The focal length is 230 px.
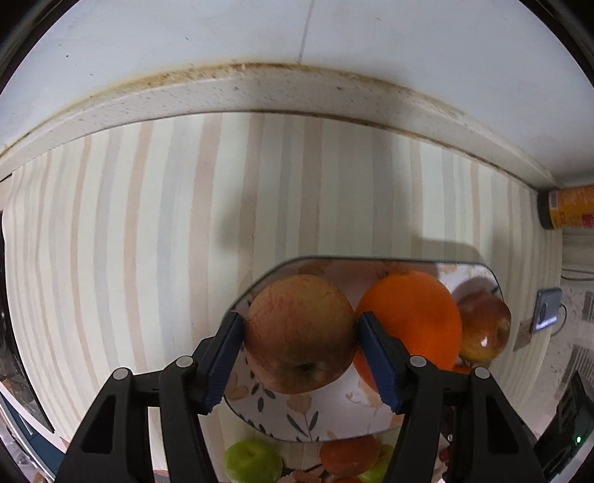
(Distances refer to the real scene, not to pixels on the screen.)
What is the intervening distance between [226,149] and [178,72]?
74 mm

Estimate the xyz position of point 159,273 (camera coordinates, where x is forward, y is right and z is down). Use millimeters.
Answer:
(155, -106, 23)

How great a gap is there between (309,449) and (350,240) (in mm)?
214

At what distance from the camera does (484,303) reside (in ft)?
0.445

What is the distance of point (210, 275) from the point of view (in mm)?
160

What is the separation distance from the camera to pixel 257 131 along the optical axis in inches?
6.48

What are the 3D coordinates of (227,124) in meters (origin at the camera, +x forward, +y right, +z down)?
(0.162, -0.055, -0.093)

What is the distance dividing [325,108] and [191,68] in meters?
0.106

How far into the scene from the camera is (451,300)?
0.111m

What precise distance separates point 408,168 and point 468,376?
0.556 ft

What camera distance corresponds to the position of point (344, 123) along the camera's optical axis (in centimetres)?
17.2

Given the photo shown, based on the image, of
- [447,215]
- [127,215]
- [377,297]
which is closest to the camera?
[377,297]

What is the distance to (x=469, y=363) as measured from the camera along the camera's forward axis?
0.139 metres

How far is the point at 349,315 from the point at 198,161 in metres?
0.150

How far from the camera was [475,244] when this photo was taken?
0.188 meters

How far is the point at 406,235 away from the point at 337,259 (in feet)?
0.250

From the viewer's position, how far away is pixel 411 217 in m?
0.178

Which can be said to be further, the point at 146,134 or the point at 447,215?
the point at 447,215

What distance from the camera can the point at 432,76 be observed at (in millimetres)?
111

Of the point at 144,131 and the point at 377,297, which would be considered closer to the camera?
the point at 377,297

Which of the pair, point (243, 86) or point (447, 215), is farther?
point (447, 215)

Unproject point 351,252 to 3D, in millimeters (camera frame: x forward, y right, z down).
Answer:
(172, 41, 8)

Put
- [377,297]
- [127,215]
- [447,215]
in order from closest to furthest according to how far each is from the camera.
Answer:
1. [377,297]
2. [127,215]
3. [447,215]
